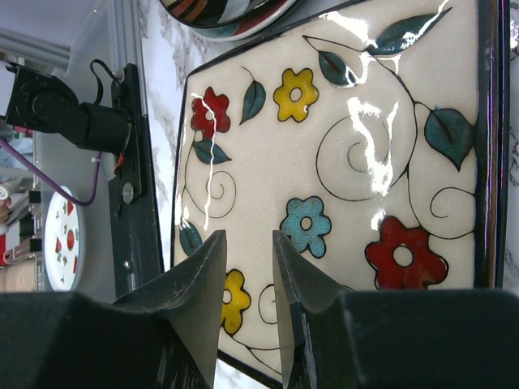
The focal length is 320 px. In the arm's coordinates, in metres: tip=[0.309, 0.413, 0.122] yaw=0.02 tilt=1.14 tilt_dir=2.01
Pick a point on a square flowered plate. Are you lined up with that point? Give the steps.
Square flowered plate: at (349, 133)
Going straight down, the gripper lands at: (307, 235)
Error right in the image ≈ 0.029 m
Error up in the image ≈ 0.055 m
Image right, in the arm's axes = (cos(yaw), sin(yaw)) = (cos(0.02), sin(0.02)) = (1.000, 0.020)
Image up, in the arm's axes = (-sin(yaw), cos(yaw)) = (-0.020, 1.000)
Move = error right × image right + error up × image up = 0.029 × (1.000, 0.020) + 0.055 × (-0.020, 1.000) = (0.028, 0.056) m
Goal = tip + move = (0.309, 0.413) + (0.028, 0.056) = (0.337, 0.469) m
Length of the move = √(0.028² + 0.056²) = 0.063 m
Lined up (within 0.02 m)? 0.063 ≥ 0.02, so no
